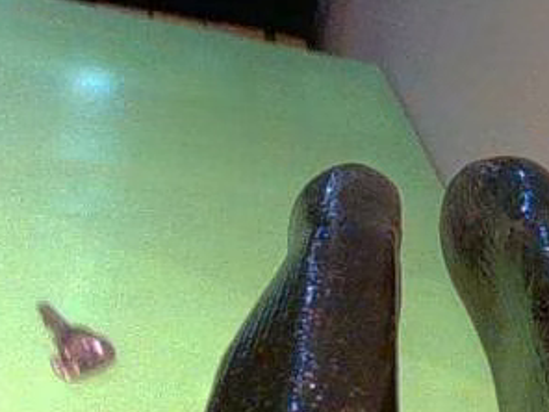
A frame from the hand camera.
1. 42 centimetres — is the spot at pixel (371,28) closer than that to the camera?
no
2. How far is the spot at pixel (28,153) from me, looking through this camera?
49.5 centimetres
3. How far back from the lens is the spot at pixel (282,373)?
6.3 centimetres
4. For the spot at pixel (119,119) and the spot at pixel (6,212), how much farther from the camera is the first?
12.0 centimetres
5. Find which of the spot at pixel (295,325) and the spot at pixel (136,234) lies farther from the camera.
the spot at pixel (136,234)
